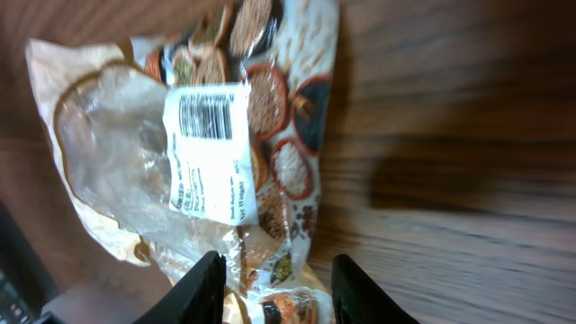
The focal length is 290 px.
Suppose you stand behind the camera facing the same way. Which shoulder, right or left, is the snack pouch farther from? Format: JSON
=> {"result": "right"}
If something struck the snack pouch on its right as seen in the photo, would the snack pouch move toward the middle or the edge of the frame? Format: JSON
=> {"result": "the edge"}
